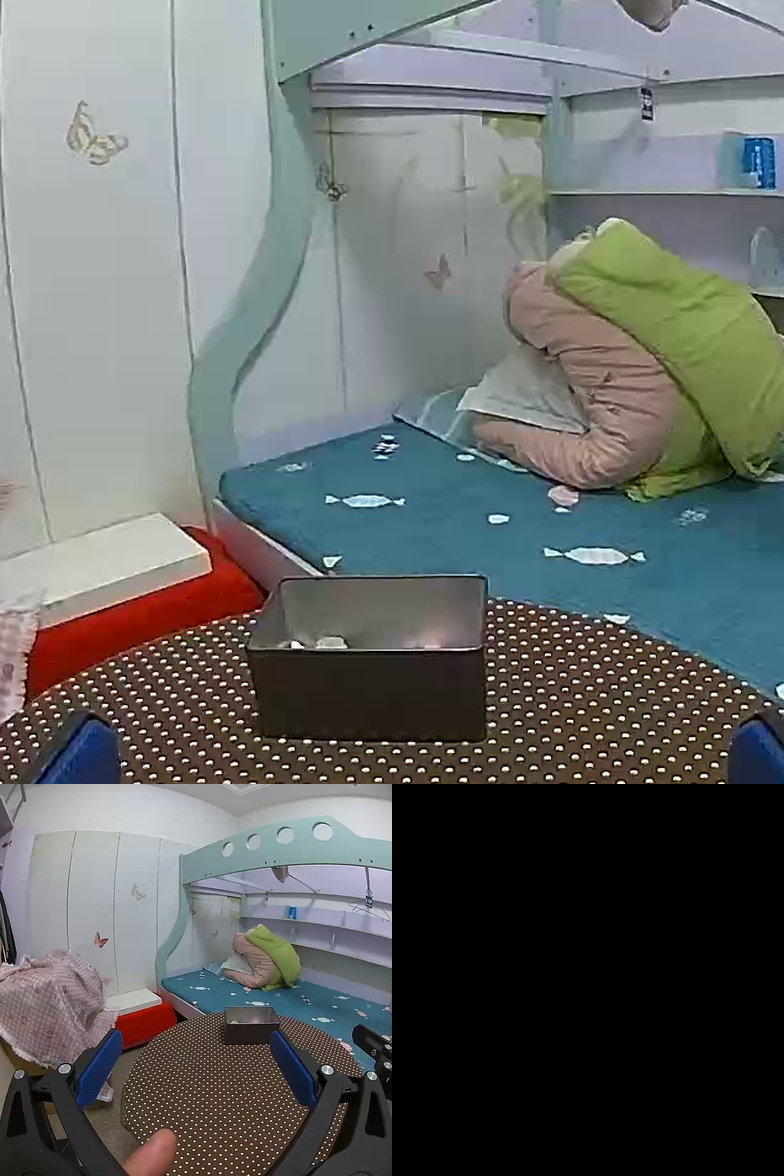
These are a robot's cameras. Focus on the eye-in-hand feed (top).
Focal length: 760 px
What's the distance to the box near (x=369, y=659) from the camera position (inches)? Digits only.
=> 17.1
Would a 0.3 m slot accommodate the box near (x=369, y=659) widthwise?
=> Yes.
